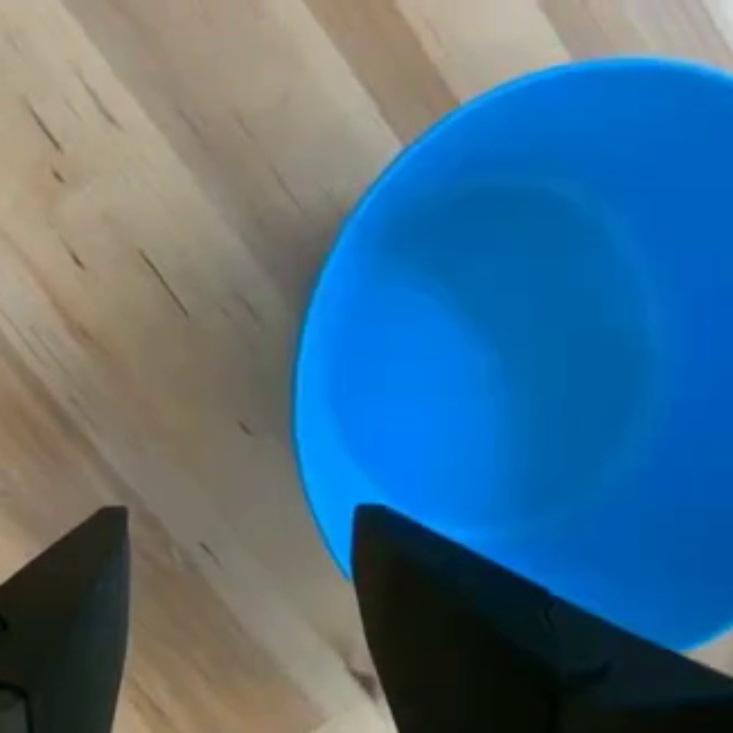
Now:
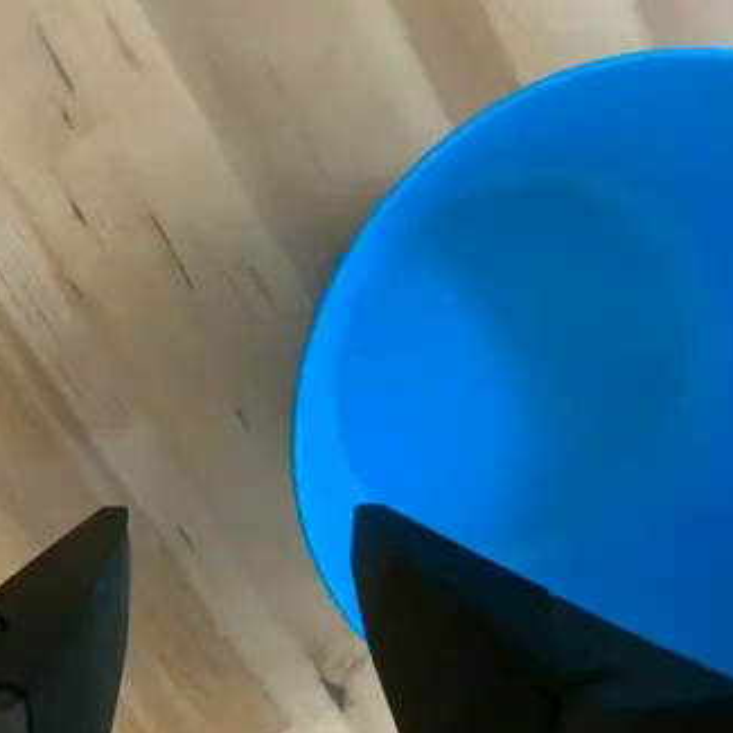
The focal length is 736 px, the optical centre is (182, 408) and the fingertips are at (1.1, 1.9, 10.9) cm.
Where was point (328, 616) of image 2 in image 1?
[350, 613]
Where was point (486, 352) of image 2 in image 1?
[463, 348]
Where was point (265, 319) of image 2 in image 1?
[257, 339]
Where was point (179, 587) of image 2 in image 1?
[205, 595]
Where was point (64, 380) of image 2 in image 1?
[81, 416]
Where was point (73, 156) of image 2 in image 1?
[68, 211]
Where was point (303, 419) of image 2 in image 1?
[303, 420]
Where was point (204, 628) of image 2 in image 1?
[233, 633]
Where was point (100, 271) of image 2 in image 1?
[103, 314]
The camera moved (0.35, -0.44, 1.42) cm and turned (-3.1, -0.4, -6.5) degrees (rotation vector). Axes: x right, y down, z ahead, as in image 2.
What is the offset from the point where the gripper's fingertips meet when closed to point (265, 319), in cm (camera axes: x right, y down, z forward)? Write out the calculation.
In image 1: (257, 339)
Lens distortion: small, but the parallax is too slight for a reliable depth
Estimated depth ≈ 16.8 cm
Right of the camera = (x - centre x) × depth / focal length = (265 - 182) × 16.8 / 736 = 1.9 cm
Down from the camera = (y - centre y) × depth / focal length = (319 - 408) × 16.8 / 736 = -2.0 cm
From the fingertips = (right, down, depth) - fingertips = (1.9, -2.0, 16.8) - (1.1, 1.9, 10.9) = (0.8, -3.9, 5.9) cm
Between the fingers? no
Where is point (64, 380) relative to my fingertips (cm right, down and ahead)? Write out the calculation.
In image 1: (81, 416)
Lens distortion: small
Without the rotation = (81, 416) rotated by (3.1, 0.4, 6.5) degrees = (88, 365)
Disparity in x = 88 - 64 = 24 px
Pixels from centre = 88 - 182 = -94 px
Depth = (focal length × move right - pixels from centre × move ahead) / disparity = (736 × 0.35 - (-94) × 1.42) / 24 = (257.6 - (-133.48)) / 24 = 391.08 / 24 = 16.3 cm
Right of the camera = (x - centre x) × depth / focal length = (64 - 182) × 16.3 / 736 = -2.6 cm
Down from the camera = (y - centre y) × depth / focal length = (380 - 408) × 16.3 / 736 = -0.6 cm
From the fingertips = (right, down, depth) - fingertips = (-2.6, -0.6, 16.3) - (1.1, 1.9, 10.9) = (-3.7, -2.5, 5.4) cm
Between the fingers? no
